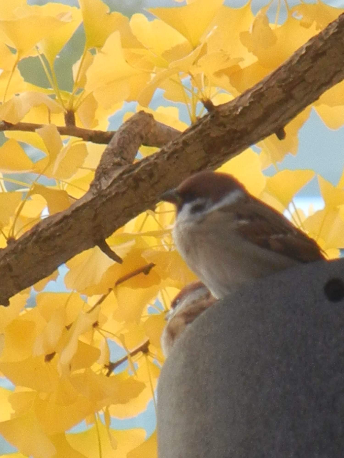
How far are the yellow ginkgo leaf seen at (114,74) and the partially hidden bird seen at (184,312) from each other, in m? Just the number. -> 0.158
how far apart the sparrow seen at (234,234) and pixel (204,388)
Give it in m. Just the number. -> 0.131
the depth at the sparrow seen at (234,234), in m? Just the number. -> 0.647
Tell me the depth offset from pixel (204,388) to the partially hidden bird seen at (184,312). Give it in m. Just the number. -> 0.141
Say the depth of the yellow ginkgo leaf seen at (114,74). Give it in m. Just the number. -> 0.651
Could you estimate how far pixel (206,16) is from the camera, in m? Just the number. -> 0.620
